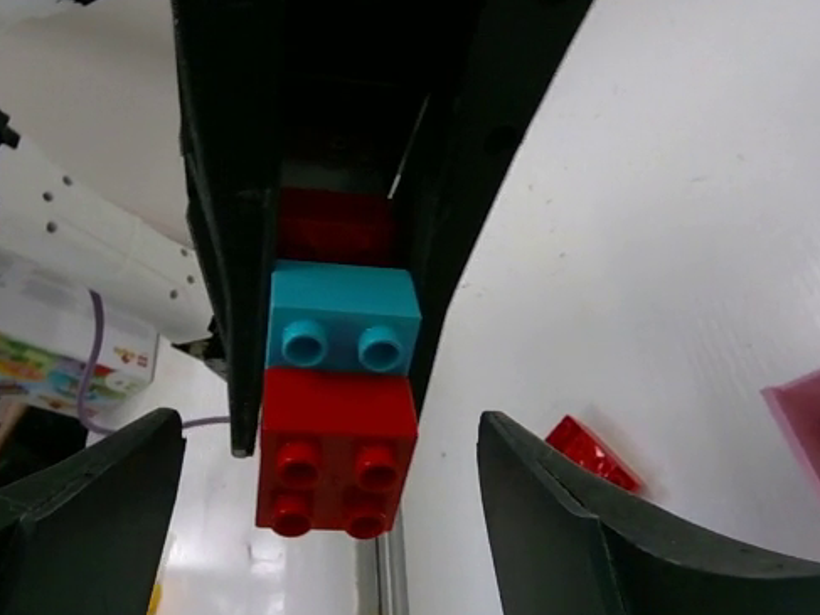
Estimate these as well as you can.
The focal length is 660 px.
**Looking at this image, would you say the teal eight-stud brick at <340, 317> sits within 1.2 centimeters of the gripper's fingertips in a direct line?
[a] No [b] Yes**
a

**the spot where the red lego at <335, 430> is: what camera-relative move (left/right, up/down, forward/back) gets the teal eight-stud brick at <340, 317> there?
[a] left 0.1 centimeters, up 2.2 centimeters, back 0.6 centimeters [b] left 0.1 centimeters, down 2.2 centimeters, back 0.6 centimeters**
b

